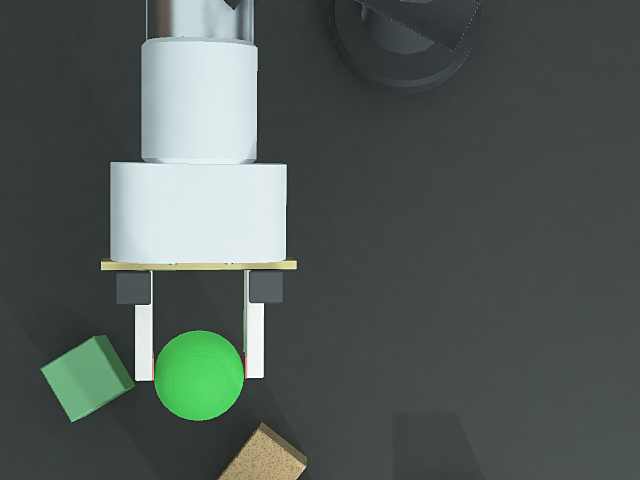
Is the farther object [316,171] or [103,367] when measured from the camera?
[316,171]

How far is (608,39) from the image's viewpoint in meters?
0.83

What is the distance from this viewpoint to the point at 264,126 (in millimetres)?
824

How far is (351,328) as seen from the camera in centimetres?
81.3

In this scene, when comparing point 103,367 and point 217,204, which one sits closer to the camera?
point 217,204

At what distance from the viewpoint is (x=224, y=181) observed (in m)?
0.65

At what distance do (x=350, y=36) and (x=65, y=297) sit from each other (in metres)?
0.29

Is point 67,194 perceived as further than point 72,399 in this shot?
Yes

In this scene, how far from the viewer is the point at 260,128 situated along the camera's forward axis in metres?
0.82

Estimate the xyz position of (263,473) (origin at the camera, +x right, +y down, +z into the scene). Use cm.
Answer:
(-4.0, 16.4, 75.8)

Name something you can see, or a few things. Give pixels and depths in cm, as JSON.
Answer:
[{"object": "ball", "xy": [198, 375], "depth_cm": 65.7}]

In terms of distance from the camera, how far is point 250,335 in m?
0.68

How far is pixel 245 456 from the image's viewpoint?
29.89 inches

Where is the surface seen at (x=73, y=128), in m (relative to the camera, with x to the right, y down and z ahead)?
(-0.188, -0.085, 0.824)

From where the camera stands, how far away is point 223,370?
2.178 feet

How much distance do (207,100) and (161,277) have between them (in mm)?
217

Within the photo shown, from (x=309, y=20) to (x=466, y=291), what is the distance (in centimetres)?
23.9

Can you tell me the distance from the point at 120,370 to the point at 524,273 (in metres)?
0.31
